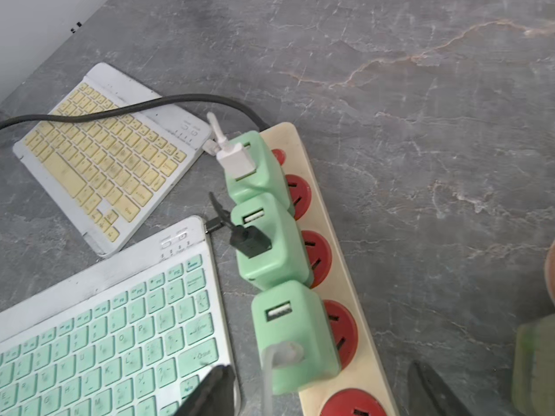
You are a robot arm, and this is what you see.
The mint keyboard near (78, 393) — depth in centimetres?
21.3 cm
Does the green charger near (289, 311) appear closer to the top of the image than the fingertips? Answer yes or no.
yes
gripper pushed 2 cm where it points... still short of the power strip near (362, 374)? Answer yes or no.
yes
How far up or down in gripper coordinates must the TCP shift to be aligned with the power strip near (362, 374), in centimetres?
down: 4.7 cm
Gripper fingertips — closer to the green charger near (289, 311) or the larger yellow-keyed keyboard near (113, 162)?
the green charger
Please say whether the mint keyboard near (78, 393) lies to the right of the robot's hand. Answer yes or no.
no
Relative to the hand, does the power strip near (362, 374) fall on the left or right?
right
